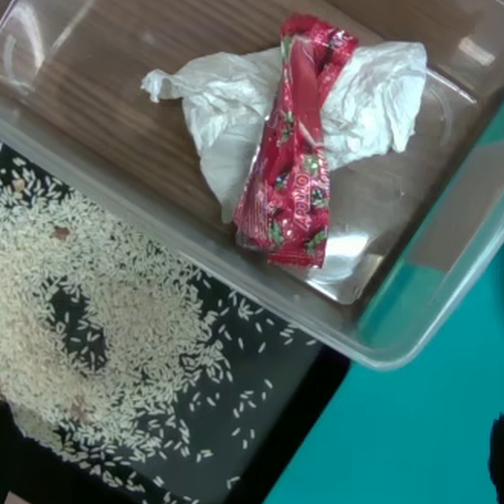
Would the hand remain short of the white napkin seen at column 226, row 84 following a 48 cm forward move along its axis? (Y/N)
N

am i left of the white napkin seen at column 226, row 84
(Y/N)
N

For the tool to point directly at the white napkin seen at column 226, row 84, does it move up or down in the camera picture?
up

